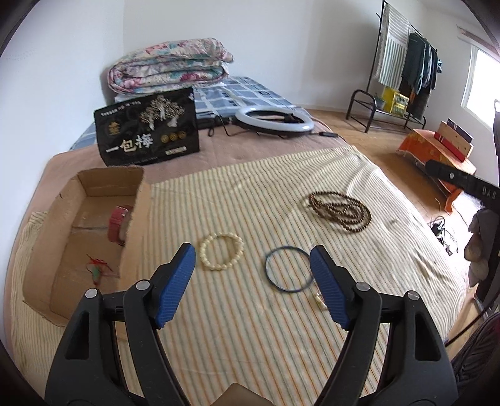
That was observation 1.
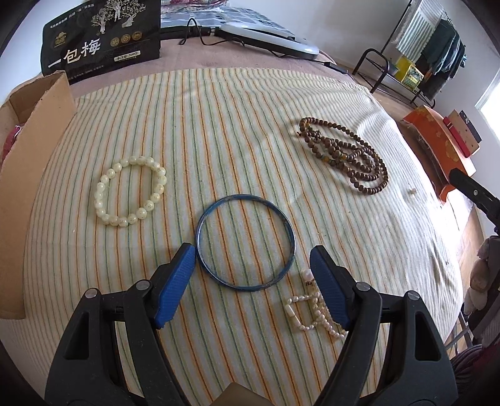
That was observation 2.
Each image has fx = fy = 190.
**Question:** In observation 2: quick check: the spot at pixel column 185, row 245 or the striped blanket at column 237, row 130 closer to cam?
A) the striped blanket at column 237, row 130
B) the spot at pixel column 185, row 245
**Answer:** B)

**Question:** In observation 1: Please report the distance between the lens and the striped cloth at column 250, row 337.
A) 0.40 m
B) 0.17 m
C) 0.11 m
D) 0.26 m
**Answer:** B)

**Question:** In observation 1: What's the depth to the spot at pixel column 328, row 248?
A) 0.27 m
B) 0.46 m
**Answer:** A)

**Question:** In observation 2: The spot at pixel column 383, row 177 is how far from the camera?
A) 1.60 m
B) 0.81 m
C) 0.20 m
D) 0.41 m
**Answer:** C)

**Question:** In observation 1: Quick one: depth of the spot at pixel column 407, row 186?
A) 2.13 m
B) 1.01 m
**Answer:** B)

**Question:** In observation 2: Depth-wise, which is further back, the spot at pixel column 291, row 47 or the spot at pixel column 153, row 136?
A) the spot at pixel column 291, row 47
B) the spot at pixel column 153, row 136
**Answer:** A)

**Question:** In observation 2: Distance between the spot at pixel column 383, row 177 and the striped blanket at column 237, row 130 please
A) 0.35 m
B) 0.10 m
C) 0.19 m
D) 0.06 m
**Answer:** C)

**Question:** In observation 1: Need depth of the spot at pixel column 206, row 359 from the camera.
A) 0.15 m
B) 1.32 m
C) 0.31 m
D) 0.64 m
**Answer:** A)

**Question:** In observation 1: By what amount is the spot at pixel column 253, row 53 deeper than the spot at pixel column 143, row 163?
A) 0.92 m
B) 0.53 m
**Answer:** A)

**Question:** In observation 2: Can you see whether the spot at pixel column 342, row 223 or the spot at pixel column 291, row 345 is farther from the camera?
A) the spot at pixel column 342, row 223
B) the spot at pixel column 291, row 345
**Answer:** A)

